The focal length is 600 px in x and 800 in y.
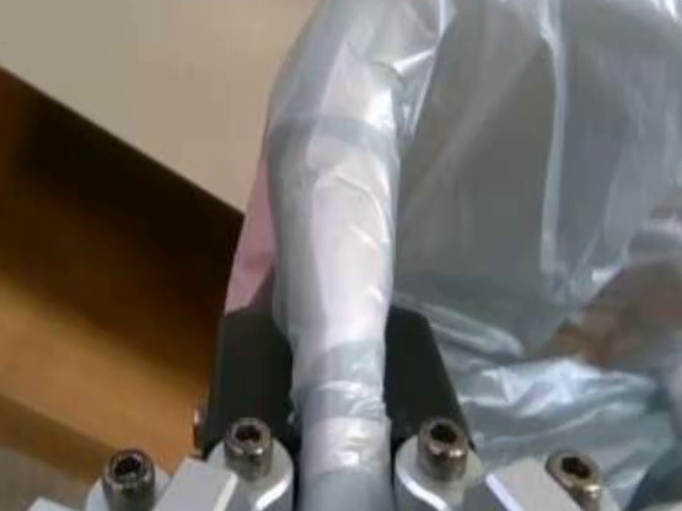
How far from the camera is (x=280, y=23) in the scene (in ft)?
0.958

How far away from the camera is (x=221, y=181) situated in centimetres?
33.6

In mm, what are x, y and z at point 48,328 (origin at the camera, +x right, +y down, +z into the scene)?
(-245, 45, 472)

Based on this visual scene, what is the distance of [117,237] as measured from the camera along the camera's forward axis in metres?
0.574

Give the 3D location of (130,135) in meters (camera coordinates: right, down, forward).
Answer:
(-0.115, -0.050, 0.318)

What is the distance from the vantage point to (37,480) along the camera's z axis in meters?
0.461

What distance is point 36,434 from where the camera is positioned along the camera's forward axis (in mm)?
446

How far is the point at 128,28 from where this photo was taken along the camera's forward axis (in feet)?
0.945

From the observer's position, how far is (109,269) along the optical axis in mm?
547

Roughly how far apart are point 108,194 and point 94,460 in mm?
223

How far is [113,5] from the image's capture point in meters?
0.281

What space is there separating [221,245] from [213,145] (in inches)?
13.67

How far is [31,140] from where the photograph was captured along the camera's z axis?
0.553m

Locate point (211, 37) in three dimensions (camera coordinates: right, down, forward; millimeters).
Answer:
(-64, -81, 293)

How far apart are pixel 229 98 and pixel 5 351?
10.46 inches
